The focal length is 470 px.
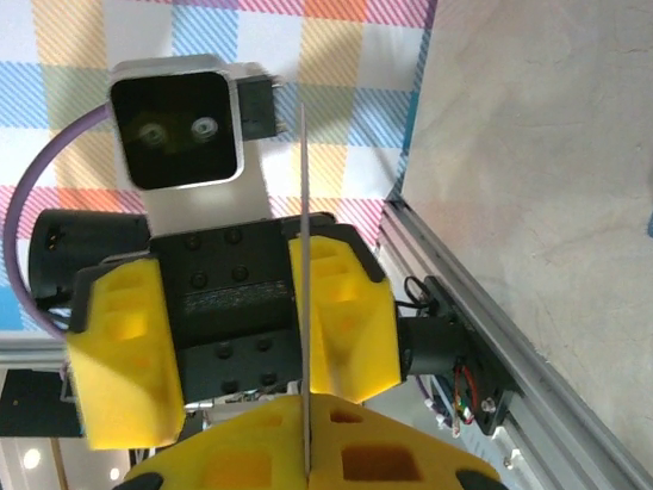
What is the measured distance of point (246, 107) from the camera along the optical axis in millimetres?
165

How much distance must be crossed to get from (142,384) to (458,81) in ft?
1.71

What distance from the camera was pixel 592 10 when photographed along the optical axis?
0.34 meters

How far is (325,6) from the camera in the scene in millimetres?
636

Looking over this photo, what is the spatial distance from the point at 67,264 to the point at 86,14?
50.2 centimetres

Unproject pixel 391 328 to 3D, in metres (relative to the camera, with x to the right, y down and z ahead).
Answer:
(0.019, 0.024, 0.137)

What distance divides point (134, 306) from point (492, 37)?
46.3 centimetres

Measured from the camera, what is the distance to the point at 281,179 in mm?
733

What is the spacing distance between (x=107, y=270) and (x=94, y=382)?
4.8cm

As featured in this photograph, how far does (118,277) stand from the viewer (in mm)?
147

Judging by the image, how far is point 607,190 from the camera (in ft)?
1.08

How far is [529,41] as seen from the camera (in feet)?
1.36

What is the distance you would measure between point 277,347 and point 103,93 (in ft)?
1.92

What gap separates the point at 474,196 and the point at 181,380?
39.7cm

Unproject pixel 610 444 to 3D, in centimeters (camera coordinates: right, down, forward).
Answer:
(19.0, 13.4, 32.3)

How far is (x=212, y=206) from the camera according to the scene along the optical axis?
0.19 meters

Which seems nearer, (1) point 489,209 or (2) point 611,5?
(2) point 611,5

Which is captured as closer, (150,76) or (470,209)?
(150,76)

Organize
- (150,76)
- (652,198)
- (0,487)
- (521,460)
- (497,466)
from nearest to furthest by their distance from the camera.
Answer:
(150,76) < (652,198) < (521,460) < (497,466) < (0,487)

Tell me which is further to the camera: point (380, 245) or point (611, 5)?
point (380, 245)

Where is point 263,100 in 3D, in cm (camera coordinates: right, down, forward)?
(-2.3, -5.2, 16.7)

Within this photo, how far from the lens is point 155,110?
15.6 centimetres

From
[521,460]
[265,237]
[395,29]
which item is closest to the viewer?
[265,237]
